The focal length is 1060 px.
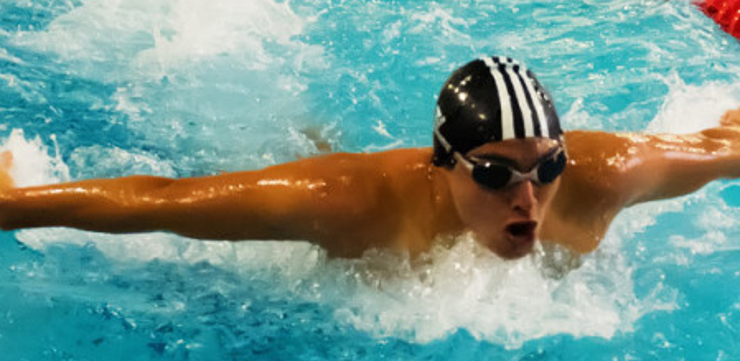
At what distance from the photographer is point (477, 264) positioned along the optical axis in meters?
3.14

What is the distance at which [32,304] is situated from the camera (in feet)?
11.0

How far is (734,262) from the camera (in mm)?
3510

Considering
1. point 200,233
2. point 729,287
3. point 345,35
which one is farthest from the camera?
point 345,35

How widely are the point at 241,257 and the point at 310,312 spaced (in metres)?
0.35

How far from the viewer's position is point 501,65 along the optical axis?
281 centimetres

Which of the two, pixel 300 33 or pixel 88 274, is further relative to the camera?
pixel 300 33

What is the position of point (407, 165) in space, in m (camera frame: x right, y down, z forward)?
(0.11, -0.04, 2.96)

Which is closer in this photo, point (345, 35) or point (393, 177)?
point (393, 177)

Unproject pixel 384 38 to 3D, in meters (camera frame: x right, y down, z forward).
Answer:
(0.07, -0.70, 5.20)

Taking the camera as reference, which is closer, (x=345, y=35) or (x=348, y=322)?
(x=348, y=322)

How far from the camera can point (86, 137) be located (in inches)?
167

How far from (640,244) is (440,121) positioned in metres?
1.12

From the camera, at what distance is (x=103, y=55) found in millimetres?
5031

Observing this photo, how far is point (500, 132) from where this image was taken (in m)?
2.65

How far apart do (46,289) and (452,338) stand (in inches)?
51.7

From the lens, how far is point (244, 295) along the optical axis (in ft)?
10.9

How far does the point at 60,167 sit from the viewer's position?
12.7 ft

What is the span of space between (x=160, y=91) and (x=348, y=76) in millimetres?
851

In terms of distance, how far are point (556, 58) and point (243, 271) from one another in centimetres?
224

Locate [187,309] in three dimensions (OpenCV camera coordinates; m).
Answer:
(-0.57, 0.40, 3.28)

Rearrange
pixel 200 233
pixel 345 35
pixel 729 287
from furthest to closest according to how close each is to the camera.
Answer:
1. pixel 345 35
2. pixel 729 287
3. pixel 200 233

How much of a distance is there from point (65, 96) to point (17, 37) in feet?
2.62
